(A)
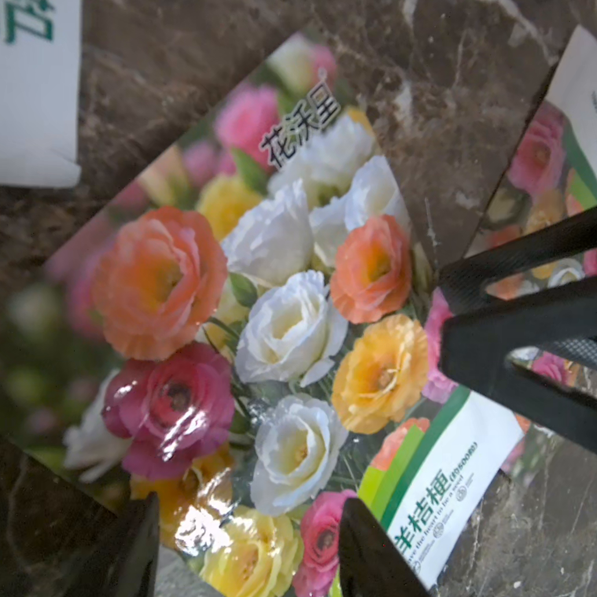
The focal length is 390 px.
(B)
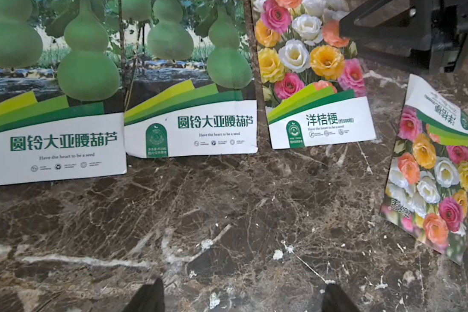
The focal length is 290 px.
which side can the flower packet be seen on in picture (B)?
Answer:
right
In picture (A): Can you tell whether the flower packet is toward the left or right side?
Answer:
left
